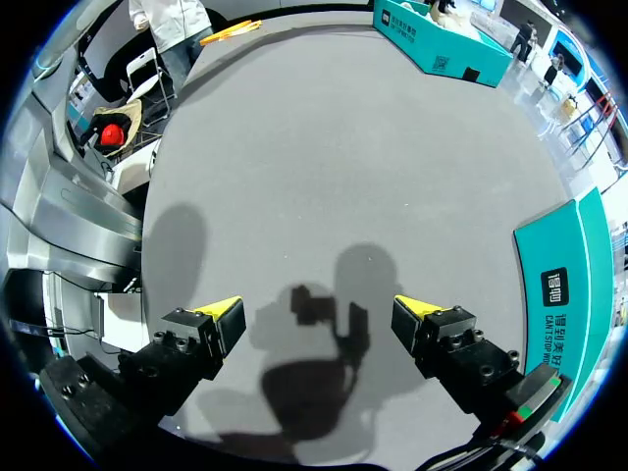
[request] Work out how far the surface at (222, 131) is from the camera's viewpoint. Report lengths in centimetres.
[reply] Depth: 31.5 centimetres.
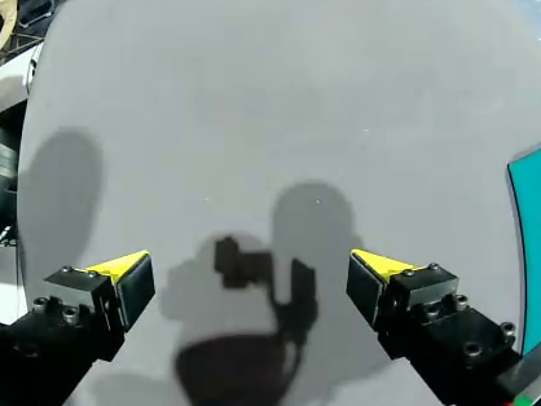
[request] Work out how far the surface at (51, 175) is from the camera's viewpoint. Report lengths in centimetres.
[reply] Depth: 24.3 centimetres.
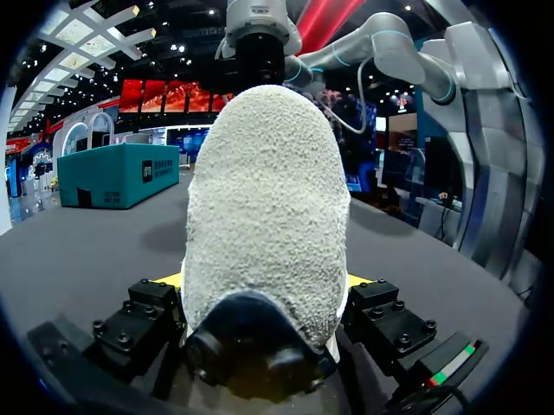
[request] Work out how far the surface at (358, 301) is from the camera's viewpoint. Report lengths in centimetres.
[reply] Depth: 6.5 centimetres.
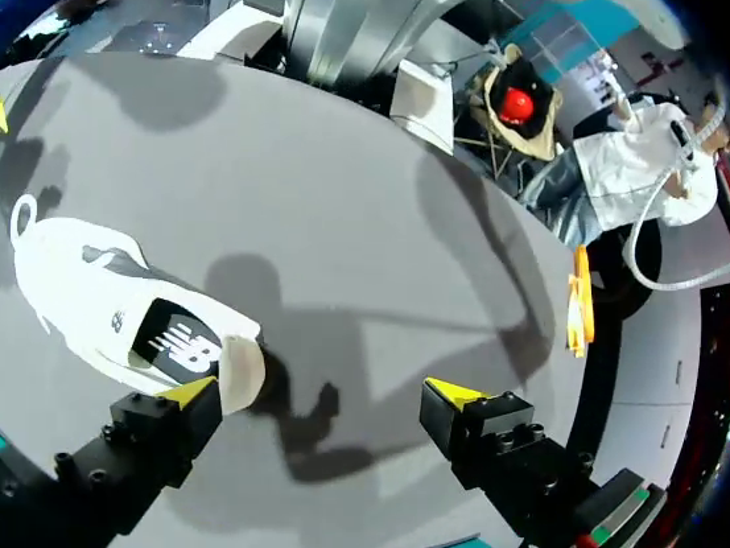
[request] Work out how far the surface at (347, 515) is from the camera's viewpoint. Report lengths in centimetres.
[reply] Depth: 24.3 centimetres.
